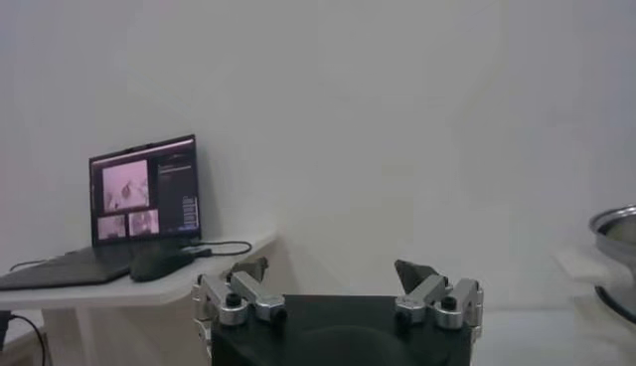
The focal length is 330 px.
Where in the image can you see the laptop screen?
[145, 188]

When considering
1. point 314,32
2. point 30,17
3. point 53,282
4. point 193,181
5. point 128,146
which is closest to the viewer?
point 53,282

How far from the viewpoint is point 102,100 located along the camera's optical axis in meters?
0.92

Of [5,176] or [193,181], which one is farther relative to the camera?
[5,176]

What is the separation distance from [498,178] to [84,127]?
1093mm

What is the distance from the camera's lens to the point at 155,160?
845 mm

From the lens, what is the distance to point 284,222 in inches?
30.26

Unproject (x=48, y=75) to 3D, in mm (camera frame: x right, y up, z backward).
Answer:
(-825, 331, -983)

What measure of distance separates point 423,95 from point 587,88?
0.28 m

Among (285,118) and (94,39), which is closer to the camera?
(285,118)

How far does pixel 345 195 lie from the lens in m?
0.72

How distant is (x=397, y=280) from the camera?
69.7cm

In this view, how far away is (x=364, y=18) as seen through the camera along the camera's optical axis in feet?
2.25

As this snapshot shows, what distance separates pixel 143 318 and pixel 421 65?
979mm

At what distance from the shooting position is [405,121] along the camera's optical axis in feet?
2.20

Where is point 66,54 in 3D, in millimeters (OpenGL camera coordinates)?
(-749, 383, -954)

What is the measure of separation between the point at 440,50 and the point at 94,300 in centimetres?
74.4

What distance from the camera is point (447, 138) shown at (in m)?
0.65
